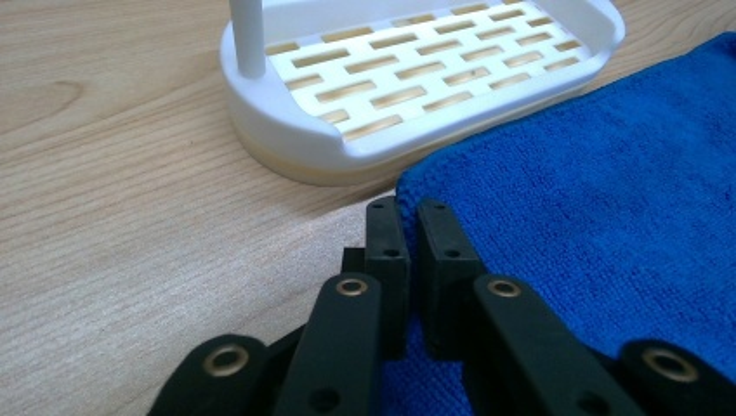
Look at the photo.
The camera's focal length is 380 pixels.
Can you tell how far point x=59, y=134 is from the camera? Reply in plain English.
The camera is separated from point x=59, y=134 by 11.2 cm.
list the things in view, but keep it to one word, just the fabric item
Towel
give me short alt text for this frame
Black gripper jaws at the corner of a blue cloth beside a white slotted rack.
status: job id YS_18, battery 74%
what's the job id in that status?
The job id is YS_18.
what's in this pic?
A black gripper is over the edge of a blue cloth on a wood-grain surface, with a white slotted plastic rack behind it.
